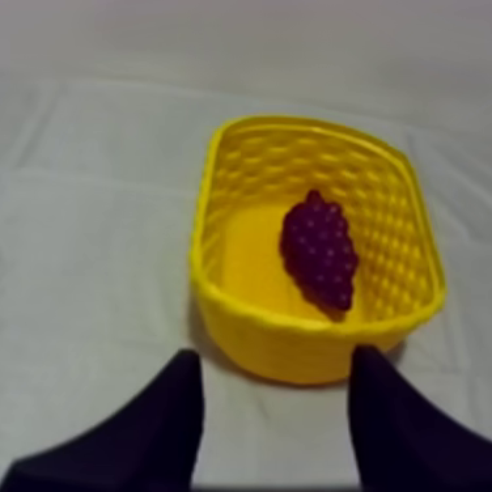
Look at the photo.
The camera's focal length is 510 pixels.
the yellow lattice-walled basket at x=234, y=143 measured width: 18.1 cm.
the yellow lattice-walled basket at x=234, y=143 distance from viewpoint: 42.8 cm.
